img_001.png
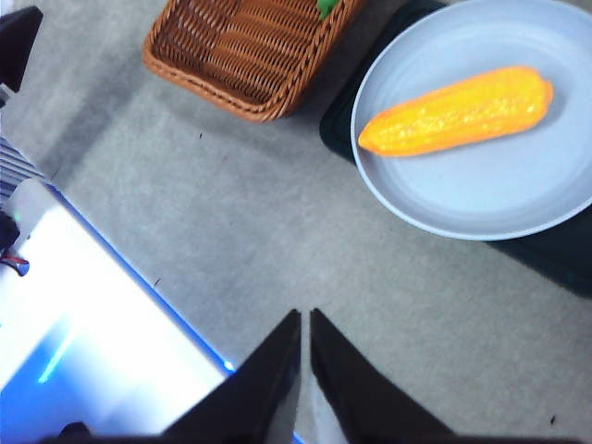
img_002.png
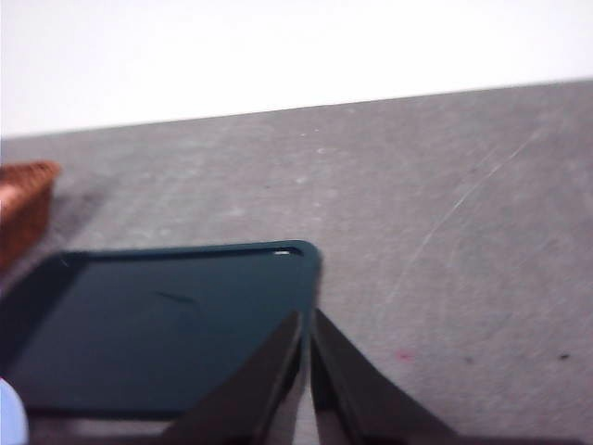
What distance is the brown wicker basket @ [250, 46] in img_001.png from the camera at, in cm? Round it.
45 centimeters.
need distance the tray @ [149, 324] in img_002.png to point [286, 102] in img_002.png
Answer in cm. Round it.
50 centimeters.
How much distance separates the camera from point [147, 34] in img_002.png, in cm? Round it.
68 centimeters.
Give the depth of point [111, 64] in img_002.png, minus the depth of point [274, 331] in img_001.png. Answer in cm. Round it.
61 centimeters.
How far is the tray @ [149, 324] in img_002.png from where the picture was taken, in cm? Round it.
31 centimeters.
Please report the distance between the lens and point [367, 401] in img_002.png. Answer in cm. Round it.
7 centimeters.
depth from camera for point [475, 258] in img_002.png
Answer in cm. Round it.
33 centimeters.
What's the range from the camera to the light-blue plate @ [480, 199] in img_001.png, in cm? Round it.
32 centimeters.
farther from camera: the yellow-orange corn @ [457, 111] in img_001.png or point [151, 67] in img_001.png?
Point [151, 67] in img_001.png.
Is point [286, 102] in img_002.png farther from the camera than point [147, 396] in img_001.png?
Yes.
